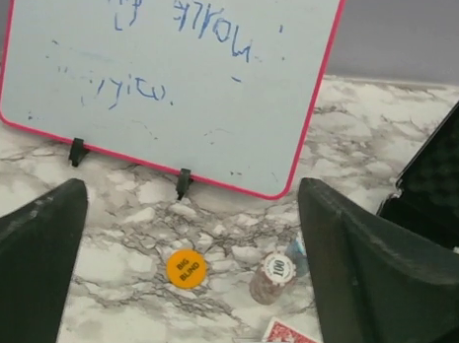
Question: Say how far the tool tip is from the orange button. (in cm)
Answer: About 40.2 cm.

